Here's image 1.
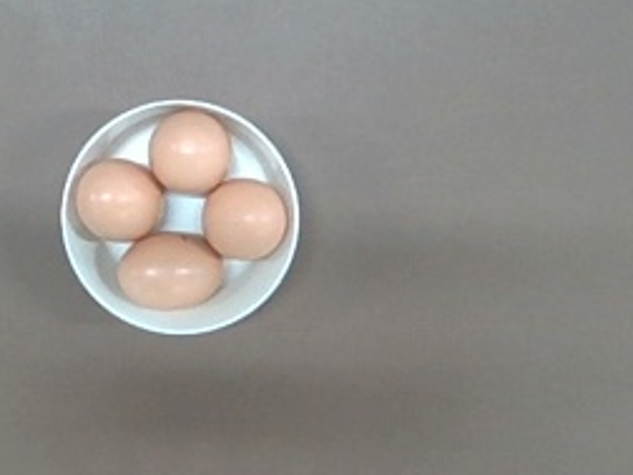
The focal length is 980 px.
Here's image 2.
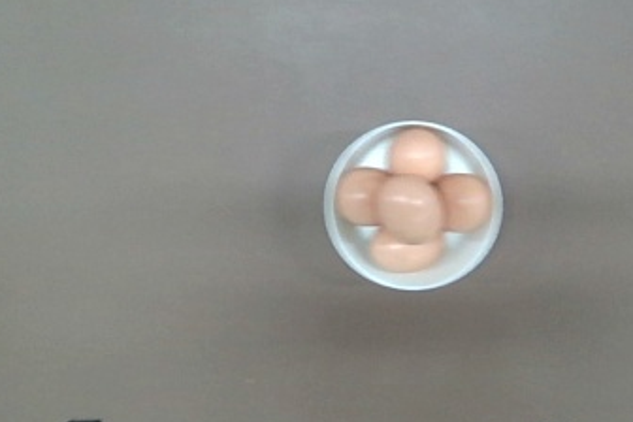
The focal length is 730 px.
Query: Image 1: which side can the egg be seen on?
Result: left
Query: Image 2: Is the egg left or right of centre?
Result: right
